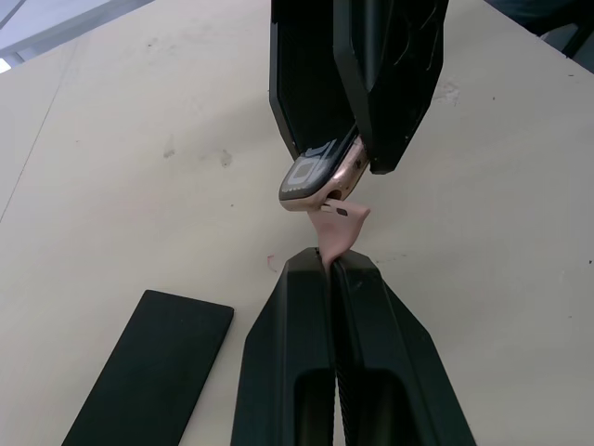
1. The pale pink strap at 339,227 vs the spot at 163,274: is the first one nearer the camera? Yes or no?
Yes.
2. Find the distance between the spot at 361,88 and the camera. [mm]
79 millimeters.
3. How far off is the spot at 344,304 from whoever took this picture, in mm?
70 millimeters.
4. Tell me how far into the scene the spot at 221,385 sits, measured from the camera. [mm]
160 millimeters.
